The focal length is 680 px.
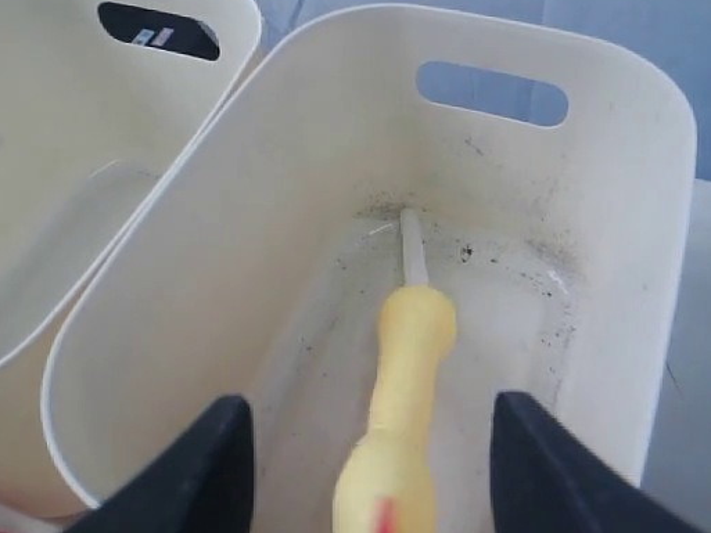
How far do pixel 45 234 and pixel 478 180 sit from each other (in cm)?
26.7

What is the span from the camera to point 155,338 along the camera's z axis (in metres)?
0.258

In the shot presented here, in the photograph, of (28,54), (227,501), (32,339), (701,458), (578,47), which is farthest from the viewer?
(28,54)

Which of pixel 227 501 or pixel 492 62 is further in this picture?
pixel 492 62

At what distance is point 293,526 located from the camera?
0.310 m

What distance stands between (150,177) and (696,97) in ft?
1.290

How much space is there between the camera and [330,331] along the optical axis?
14.61 inches

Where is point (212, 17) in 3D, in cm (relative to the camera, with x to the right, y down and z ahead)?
(-6.9, -12.2, 33.5)

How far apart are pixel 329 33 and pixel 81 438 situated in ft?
0.656

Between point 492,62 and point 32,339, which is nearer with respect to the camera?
point 32,339

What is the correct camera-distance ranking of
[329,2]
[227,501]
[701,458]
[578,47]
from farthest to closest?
[329,2], [701,458], [578,47], [227,501]

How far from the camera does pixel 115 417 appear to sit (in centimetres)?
23.1

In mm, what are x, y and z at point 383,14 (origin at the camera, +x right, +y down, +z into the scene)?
(13, -115, 312)

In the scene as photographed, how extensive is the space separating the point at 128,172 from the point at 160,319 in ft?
0.734

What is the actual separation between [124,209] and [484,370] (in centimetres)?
25.0

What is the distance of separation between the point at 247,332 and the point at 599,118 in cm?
19.1

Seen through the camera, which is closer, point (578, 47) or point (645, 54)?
point (578, 47)

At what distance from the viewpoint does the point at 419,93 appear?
0.343 metres

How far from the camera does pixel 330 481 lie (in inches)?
12.63

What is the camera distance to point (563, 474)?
0.283 feet

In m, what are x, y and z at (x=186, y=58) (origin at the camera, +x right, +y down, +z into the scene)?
(-0.092, -0.113, 0.374)

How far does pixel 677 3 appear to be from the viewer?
45.5cm

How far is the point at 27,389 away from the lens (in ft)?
0.745
